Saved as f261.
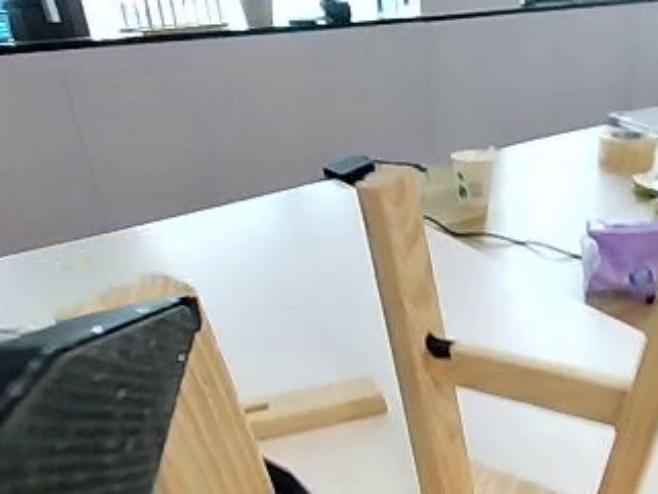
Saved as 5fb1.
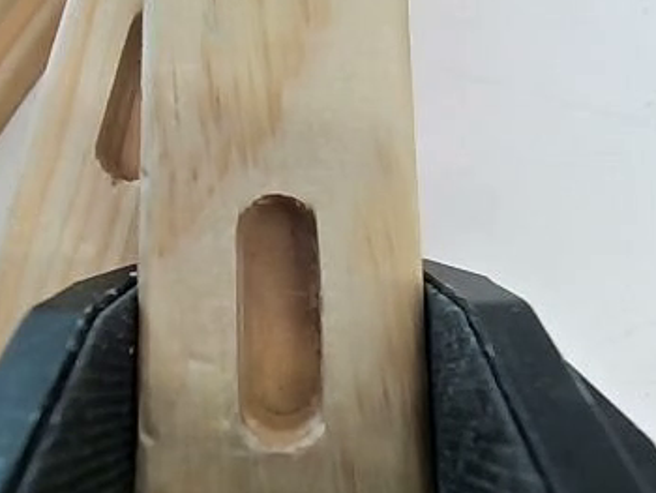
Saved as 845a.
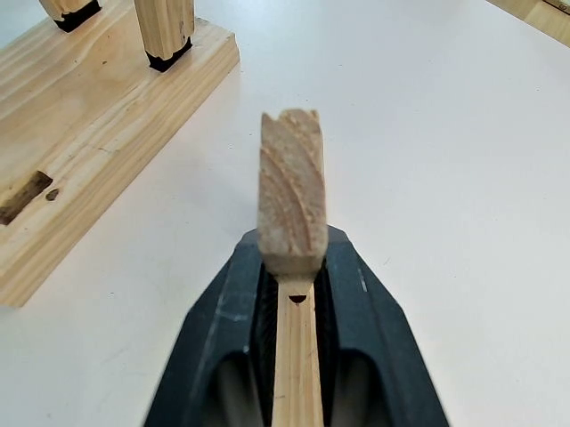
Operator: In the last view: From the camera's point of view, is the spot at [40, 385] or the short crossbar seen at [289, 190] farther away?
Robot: The spot at [40, 385]
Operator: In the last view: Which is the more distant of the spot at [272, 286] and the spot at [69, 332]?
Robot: The spot at [69, 332]
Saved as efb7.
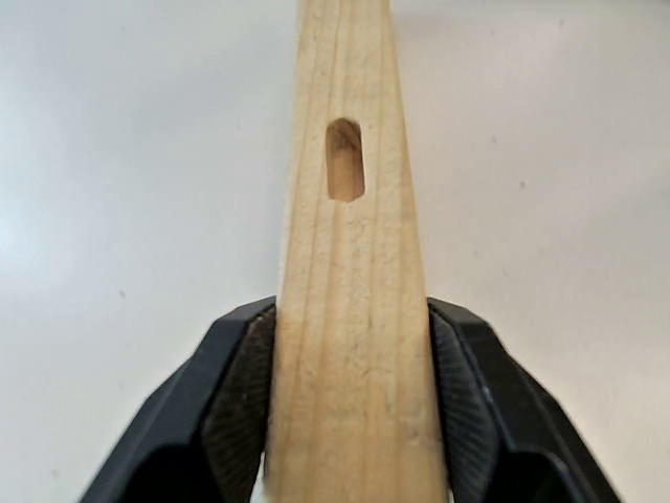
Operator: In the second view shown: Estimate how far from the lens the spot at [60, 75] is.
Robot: 4.5 inches
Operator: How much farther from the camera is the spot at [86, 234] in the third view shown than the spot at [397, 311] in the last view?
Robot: 3.0 inches
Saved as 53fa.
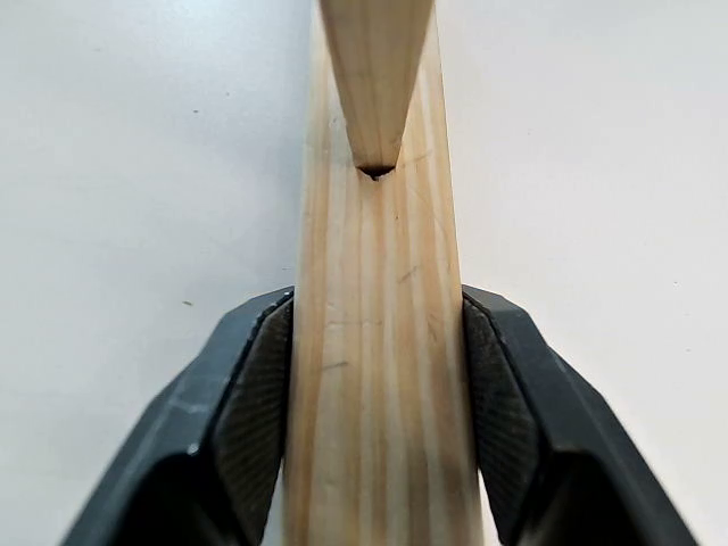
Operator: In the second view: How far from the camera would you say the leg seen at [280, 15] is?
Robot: 3.6 inches
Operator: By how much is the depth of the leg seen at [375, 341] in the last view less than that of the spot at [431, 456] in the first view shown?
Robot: 10.1 inches
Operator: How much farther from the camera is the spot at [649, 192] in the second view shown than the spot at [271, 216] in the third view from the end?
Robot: 2.6 inches
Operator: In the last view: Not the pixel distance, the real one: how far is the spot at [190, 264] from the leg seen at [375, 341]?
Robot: 2.6 inches
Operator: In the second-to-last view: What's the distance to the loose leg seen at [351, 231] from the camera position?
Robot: 3.5 inches
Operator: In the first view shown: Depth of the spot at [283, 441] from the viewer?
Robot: 20.7 inches
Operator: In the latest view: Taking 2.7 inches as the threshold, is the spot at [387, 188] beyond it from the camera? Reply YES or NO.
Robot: YES
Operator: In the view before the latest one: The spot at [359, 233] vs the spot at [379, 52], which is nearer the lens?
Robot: The spot at [359, 233]
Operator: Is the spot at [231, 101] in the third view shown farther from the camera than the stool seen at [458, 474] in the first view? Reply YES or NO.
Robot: NO
